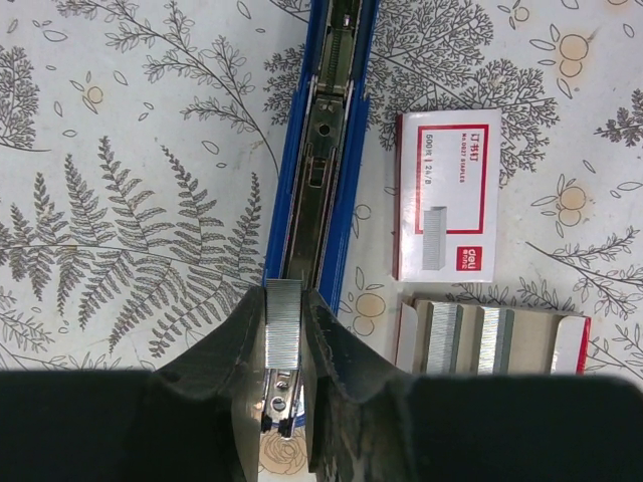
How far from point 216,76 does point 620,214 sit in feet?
0.59

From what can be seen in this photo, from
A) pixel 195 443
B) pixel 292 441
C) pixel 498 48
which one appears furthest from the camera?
pixel 292 441

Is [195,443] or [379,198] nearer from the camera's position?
[195,443]

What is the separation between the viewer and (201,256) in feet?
0.64

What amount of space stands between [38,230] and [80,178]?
34 millimetres

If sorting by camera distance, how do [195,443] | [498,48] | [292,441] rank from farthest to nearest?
[292,441] > [498,48] > [195,443]

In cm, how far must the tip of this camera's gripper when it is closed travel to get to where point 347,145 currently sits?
6.3

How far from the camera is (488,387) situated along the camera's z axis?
0.03 meters

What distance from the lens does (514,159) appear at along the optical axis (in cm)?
18.6

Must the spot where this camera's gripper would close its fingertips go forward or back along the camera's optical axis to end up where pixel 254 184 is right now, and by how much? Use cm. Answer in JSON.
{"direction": "forward", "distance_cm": 4.2}

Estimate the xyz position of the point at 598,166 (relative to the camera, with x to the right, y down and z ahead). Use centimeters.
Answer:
(11.2, -3.1, 18.6)

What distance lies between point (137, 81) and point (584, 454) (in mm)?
204

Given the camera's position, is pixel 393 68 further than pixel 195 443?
Yes

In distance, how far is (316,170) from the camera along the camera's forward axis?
0.16 m

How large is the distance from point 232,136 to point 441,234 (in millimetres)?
98

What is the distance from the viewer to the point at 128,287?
19.8cm

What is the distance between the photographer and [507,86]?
18.3 centimetres

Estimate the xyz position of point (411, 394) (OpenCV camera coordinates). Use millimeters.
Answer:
(7, 12, 33)

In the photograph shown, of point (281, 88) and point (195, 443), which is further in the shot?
point (281, 88)

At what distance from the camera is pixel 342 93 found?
0.16m

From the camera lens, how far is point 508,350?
189mm

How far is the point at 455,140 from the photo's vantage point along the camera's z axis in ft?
0.57

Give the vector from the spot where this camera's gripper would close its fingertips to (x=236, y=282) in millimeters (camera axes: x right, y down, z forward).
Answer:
(-26, -1, 48)

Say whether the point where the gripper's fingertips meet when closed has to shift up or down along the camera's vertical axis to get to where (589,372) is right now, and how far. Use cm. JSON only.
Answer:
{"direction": "down", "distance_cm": 3.7}

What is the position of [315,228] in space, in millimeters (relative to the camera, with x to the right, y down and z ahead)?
(-2, -5, 165)

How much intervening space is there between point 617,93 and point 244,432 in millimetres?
194

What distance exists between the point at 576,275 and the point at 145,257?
19.0cm
